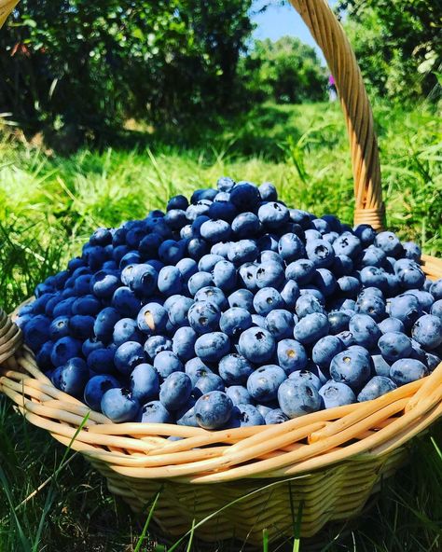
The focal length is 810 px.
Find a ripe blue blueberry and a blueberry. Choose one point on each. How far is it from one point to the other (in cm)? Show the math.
Ripe blue blueberry: pixel (298, 397), depth ≈ 29.5 cm
Blueberry: pixel (265, 382), depth ≈ 30.6 cm
Offset in the image plane ≈ 1.2 cm
Depth offset = 30.6 - 29.5 = 1.1 cm
Distance = sqrt(offset in the image plane^2 + depth offset^2) = sqrt(1.2^2 + 1.1^2) = 1.6 cm
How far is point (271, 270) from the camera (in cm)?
34.3
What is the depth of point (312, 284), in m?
0.357
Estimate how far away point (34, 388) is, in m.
0.322
